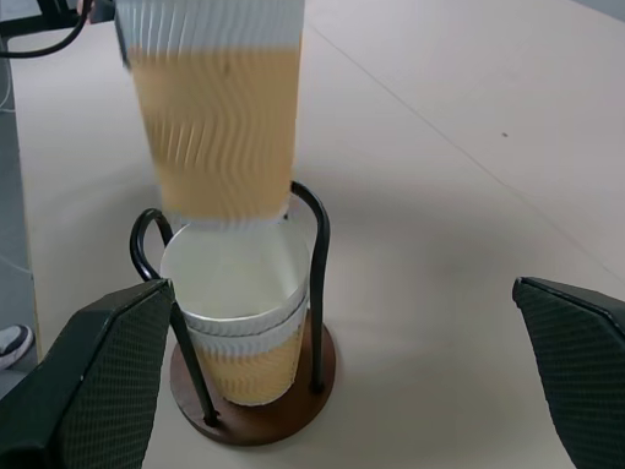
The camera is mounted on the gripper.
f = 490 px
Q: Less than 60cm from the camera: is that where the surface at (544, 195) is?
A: yes
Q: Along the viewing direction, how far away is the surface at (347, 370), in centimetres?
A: 30.8
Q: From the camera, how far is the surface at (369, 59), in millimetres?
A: 628
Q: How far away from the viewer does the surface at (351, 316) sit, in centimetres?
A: 33.6
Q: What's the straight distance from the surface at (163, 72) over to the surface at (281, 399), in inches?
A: 8.0
